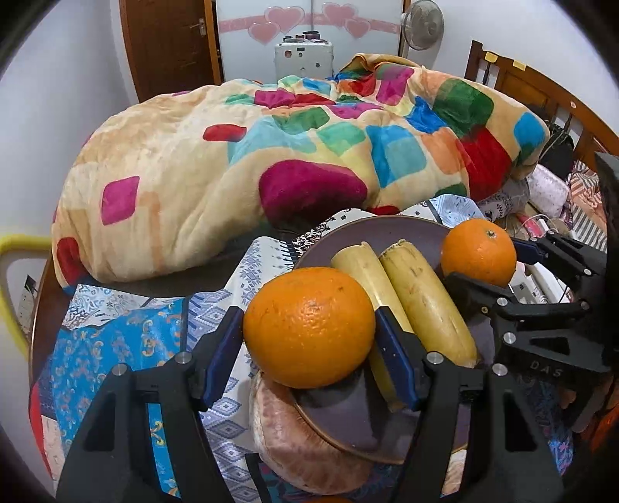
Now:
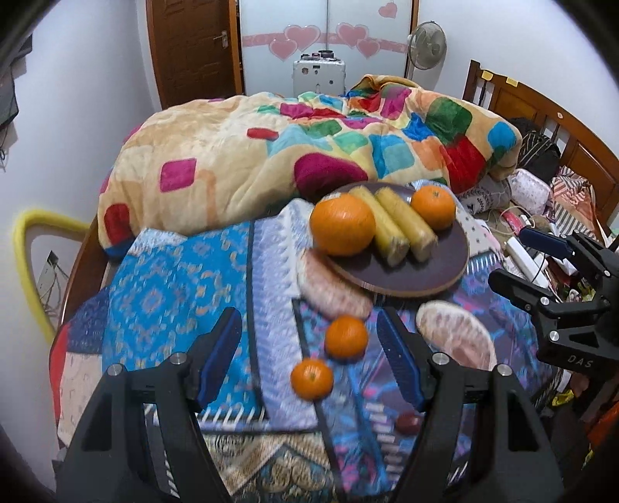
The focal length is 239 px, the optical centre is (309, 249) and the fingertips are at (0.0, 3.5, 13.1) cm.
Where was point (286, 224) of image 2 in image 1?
[234, 302]
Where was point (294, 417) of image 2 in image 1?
out of view
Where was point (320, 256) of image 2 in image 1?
[280, 390]
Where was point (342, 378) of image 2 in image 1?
out of view
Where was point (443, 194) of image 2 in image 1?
[500, 236]
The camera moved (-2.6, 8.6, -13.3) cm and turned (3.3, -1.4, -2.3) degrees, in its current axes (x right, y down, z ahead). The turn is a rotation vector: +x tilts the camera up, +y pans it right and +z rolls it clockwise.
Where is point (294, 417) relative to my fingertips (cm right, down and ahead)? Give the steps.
Same point in image 1: out of view, so can't triangulate
Depth ≈ 15.2 cm
Right of the camera ≈ -1.2 cm
Down from the camera ≈ 13.1 cm
Offset = (right, down, depth) - fingertips = (-1.2, 13.1, 15.2) - (0.0, 3.5, 13.1) = (-1.2, 9.6, 2.1) cm
Between the fingers? no
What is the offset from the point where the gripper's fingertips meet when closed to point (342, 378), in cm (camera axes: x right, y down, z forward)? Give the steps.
Same point in image 1: out of view, so can't triangulate
Depth ≈ 17.9 cm
Right of the camera ≈ 2.7 cm
Down from the camera ≈ 10.9 cm
Offset = (right, down, depth) - fingertips = (2.7, 10.9, 17.9) - (0.0, 3.5, 13.1) = (2.7, 7.4, 4.8) cm
Between the fingers? no
